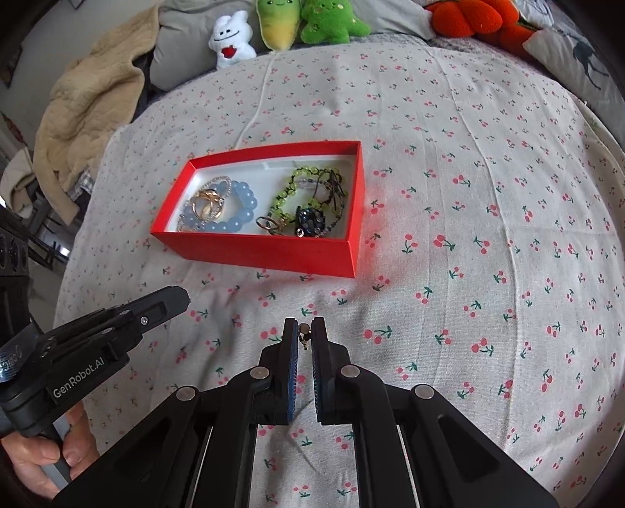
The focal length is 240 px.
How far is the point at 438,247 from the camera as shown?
0.169 m

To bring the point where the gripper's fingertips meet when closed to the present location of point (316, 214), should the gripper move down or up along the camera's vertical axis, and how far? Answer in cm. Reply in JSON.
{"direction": "up", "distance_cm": 7.0}

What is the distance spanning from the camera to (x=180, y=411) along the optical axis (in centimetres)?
5.6

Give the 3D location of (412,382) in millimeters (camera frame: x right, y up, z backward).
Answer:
(71, -79, -134)

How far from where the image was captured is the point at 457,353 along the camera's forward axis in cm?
13.2

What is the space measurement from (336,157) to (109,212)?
0.446 meters

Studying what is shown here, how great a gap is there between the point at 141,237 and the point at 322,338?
0.284 meters

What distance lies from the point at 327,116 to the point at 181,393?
1.017ft

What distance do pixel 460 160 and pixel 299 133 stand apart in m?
0.184

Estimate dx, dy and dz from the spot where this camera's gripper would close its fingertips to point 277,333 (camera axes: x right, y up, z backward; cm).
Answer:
(-2.3, -1.7, -4.8)

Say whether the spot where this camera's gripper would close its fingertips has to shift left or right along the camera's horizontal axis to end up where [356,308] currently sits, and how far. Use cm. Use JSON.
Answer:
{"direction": "right", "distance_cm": 3.5}

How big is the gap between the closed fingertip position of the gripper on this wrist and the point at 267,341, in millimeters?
61

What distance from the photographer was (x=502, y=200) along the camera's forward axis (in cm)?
16.5

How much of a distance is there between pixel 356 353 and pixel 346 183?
0.123 meters

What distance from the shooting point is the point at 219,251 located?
0.627ft

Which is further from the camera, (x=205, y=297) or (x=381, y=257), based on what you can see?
(x=205, y=297)

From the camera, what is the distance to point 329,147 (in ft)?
0.588

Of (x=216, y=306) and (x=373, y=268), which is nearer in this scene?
(x=373, y=268)

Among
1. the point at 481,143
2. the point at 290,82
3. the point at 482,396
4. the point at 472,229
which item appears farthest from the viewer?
the point at 290,82

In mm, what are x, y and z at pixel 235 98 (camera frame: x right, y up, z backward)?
(-126, 295, -341)

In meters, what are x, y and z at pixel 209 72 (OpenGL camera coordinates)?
(-0.300, 0.599, -0.527)

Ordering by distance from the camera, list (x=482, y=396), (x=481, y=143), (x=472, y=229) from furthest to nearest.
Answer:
(x=481, y=143), (x=472, y=229), (x=482, y=396)

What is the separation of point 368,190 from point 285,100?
0.225 metres

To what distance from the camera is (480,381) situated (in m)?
0.119

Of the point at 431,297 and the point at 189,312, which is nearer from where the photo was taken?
the point at 431,297

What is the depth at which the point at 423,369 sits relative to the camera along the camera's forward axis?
136 mm

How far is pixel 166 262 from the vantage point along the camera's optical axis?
23.7 cm
